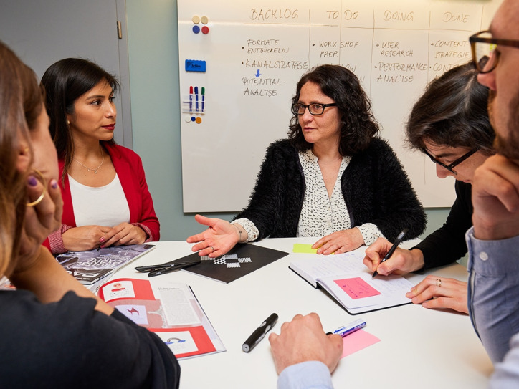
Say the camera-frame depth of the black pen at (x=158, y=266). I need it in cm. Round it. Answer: 134 cm
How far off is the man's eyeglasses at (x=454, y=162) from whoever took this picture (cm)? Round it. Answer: 127 cm
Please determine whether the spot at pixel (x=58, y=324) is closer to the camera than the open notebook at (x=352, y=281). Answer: yes
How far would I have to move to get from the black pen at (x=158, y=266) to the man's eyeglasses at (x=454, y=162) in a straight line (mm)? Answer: 754 mm
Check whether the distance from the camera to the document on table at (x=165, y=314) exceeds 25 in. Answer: yes
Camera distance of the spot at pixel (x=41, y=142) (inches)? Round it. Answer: 31 in
